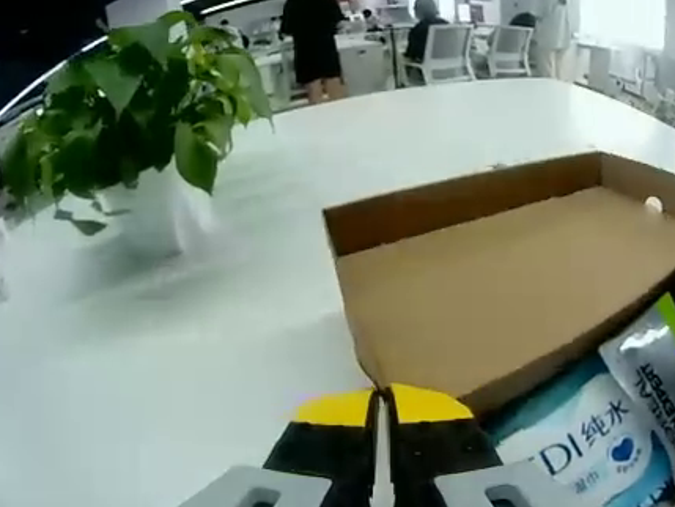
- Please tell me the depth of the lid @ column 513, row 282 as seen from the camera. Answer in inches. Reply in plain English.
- Depth: 7.3 in.
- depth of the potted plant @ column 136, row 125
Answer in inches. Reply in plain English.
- 10.7 in, roughly.
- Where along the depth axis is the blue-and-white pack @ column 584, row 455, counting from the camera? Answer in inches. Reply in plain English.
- 4.6 in from the camera.
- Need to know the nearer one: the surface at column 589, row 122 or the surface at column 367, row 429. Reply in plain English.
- The surface at column 367, row 429 is closest.
